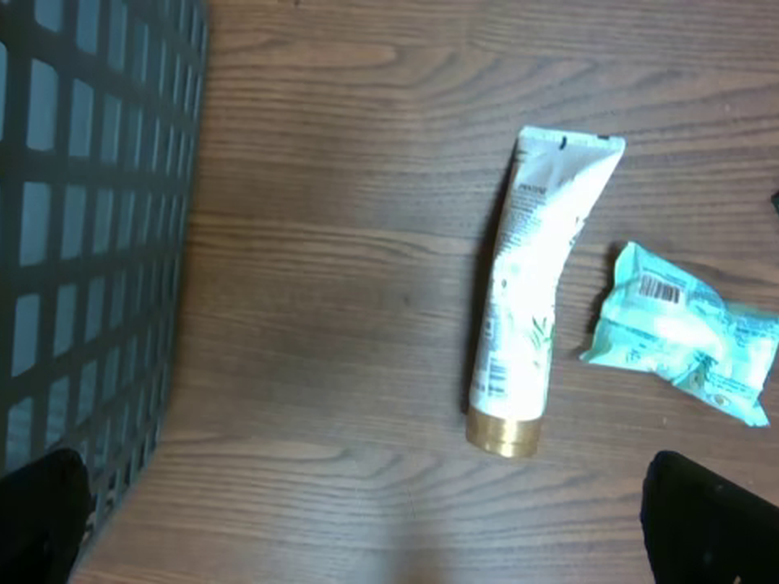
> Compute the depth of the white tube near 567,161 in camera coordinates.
31.0 cm.
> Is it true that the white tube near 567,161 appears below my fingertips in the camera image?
No.
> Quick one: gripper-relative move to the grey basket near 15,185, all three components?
Left by 10.1 cm, up by 3.2 cm, forward by 8.3 cm.
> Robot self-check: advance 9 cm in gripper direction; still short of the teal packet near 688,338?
Yes.
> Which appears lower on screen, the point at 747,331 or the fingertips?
The fingertips.
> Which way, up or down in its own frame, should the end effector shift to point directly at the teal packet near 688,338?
Down.
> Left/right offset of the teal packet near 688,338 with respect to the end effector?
Right by 20.4 cm.
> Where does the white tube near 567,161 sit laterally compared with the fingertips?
Right by 12.4 cm.
